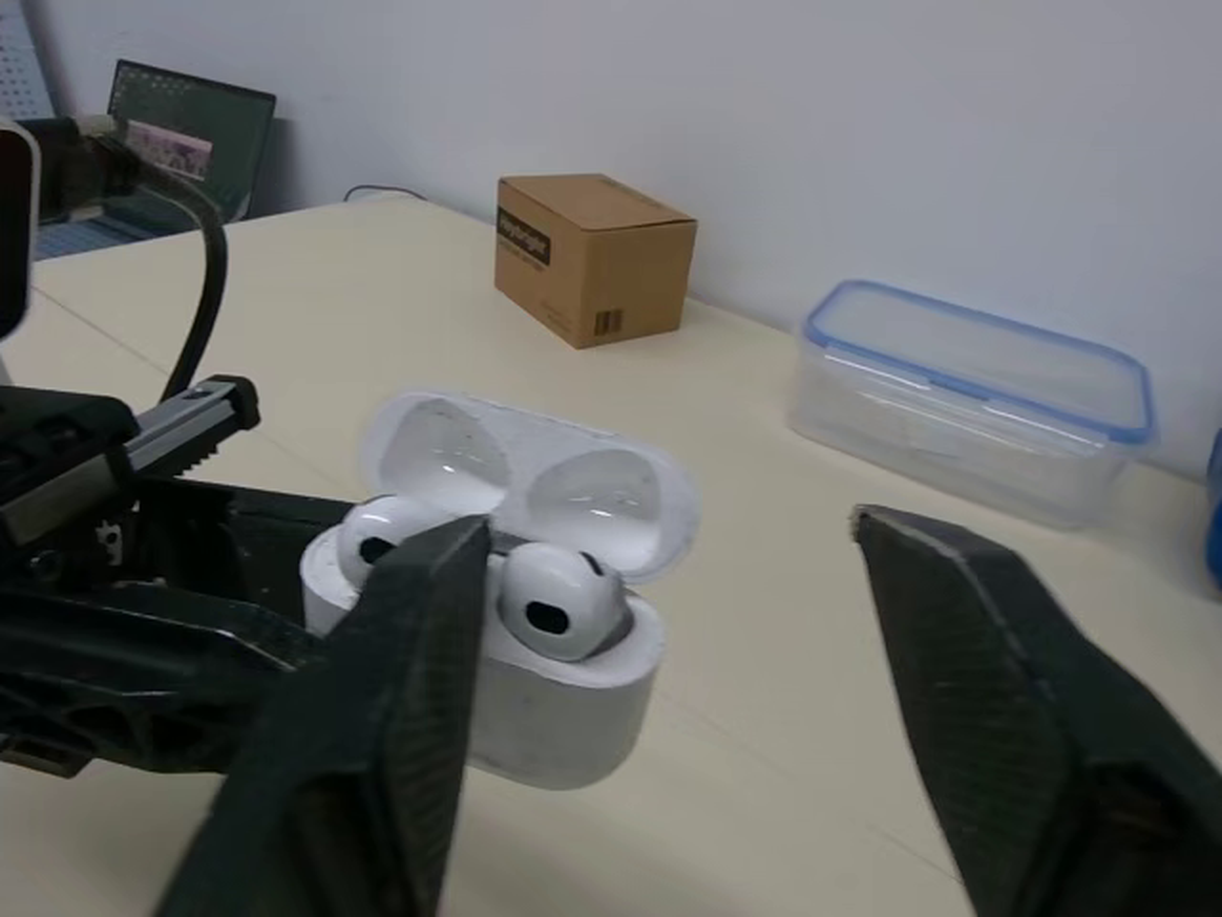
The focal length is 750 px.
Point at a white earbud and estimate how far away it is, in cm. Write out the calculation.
Location: (562, 600)
Edges: (499, 601), (625, 601)
Size in the image = 625 - 499 = 126 px
Physical size ~ 1.6 cm
Depth = focal length * physical size / size in the image = 750 * 1.6 / 126 = 9.5 cm
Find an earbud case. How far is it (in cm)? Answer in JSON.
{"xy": [558, 725], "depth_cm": 9.7}
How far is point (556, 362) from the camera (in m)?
0.558
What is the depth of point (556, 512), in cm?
10.5
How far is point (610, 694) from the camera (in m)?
0.095
